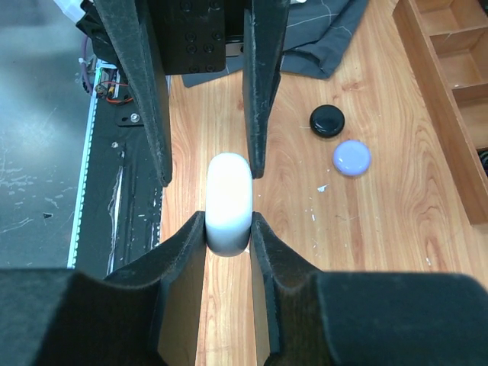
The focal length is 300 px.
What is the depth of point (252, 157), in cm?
14.3
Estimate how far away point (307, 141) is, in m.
0.430
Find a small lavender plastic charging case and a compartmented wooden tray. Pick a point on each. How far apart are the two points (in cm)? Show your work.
Small lavender plastic charging case: at (351, 159), depth ≈ 39.8 cm
Compartmented wooden tray: at (451, 93), depth ≈ 37.9 cm
Difference in the image plane ≈ 15.0 cm
Depth difference = 39.8 - 37.9 = 1.9 cm
Straight-line distance = sqrt(difference in the image plane^2 + depth difference^2) = sqrt(15.0^2 + 1.9^2) = 15.1 cm
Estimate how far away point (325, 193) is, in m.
0.408
